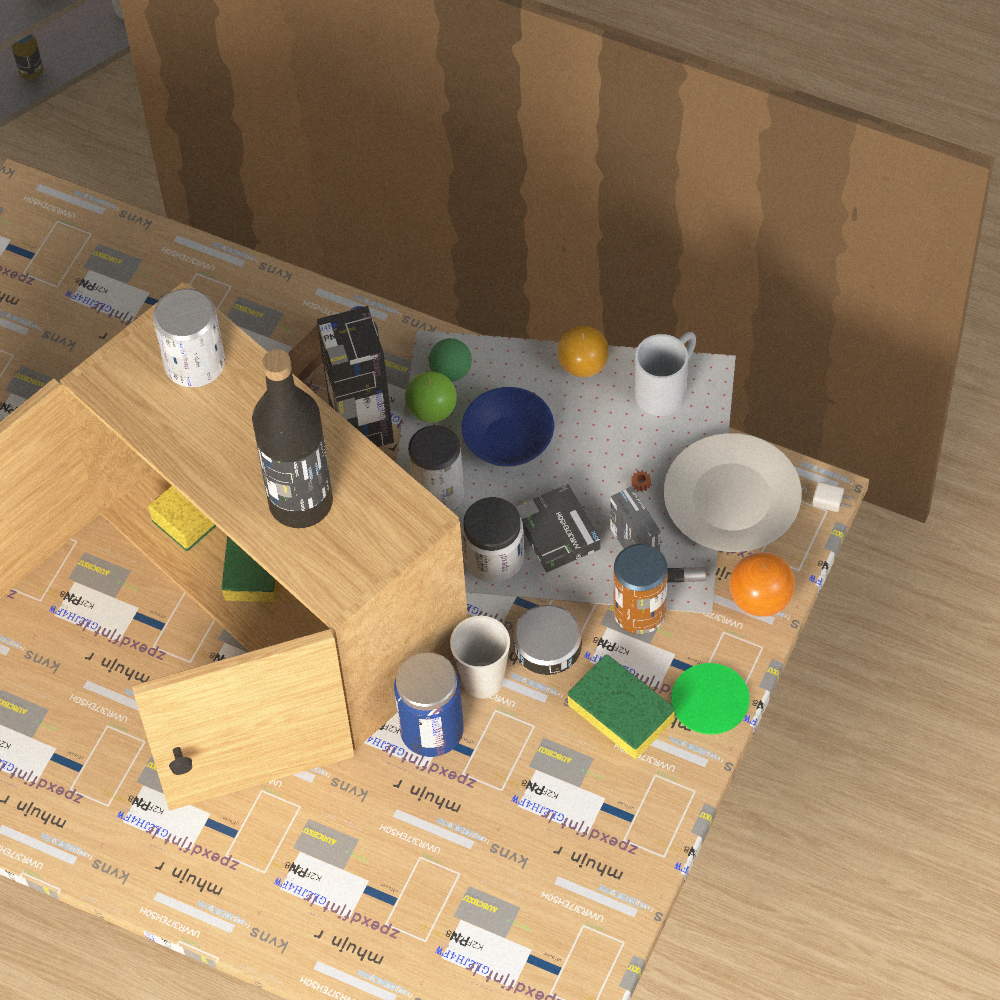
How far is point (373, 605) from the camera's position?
350.2cm

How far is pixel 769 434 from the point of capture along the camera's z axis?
4.606 metres

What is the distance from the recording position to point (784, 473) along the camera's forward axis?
3.904 m

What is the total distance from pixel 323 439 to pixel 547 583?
0.518m

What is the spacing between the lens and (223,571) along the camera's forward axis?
3.823 metres

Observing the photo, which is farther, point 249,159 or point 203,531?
point 249,159

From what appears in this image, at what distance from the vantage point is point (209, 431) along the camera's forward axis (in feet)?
11.831

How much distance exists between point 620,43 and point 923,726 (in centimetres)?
114.7

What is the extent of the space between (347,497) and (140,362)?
320 mm

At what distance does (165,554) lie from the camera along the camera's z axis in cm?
387.6

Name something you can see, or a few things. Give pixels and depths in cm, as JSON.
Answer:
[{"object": "sponge", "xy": [621, 706], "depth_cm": 372.3}, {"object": "gear", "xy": [640, 485], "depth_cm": 390.1}]

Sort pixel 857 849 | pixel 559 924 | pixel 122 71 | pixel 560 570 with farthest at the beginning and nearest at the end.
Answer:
pixel 122 71, pixel 857 849, pixel 560 570, pixel 559 924

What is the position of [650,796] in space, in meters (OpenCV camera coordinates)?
(0.183, 0.361, 3.697)

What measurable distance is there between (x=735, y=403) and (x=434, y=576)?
111.0 centimetres

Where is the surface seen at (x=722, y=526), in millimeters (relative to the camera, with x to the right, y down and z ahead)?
(284, 34, 3877)

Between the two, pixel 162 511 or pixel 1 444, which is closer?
pixel 1 444

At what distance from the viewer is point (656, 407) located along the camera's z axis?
3951mm

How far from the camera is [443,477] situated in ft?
12.530
